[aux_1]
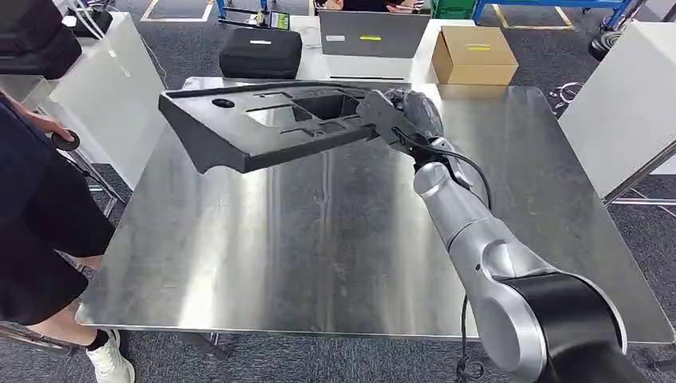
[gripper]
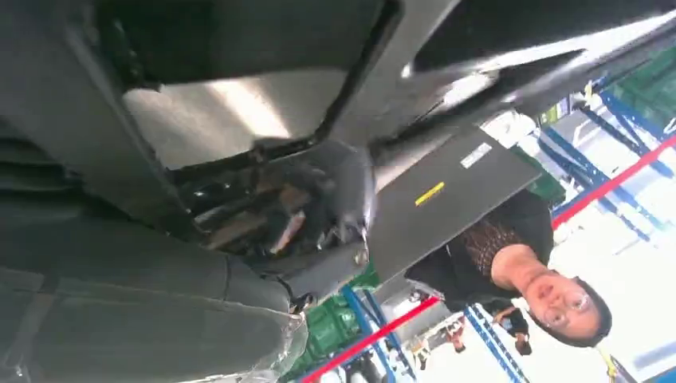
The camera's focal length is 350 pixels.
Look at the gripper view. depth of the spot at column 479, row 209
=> 0.609m
